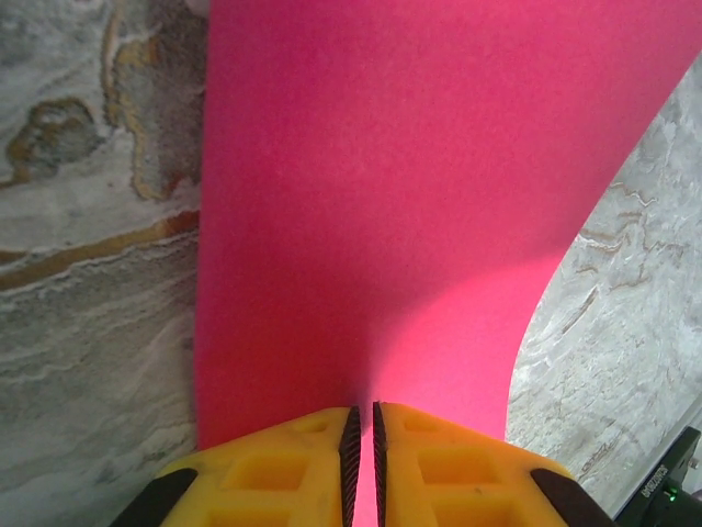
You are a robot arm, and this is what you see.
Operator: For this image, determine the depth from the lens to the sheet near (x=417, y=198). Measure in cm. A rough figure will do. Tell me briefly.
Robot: Looks like 9 cm.
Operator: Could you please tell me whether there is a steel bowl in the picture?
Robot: No, there is no steel bowl in the picture.
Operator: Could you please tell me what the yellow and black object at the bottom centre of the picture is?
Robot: A robot gripper
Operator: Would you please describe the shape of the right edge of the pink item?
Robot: It slants down and to the left from the upper right, then curves downwards near the bottom.
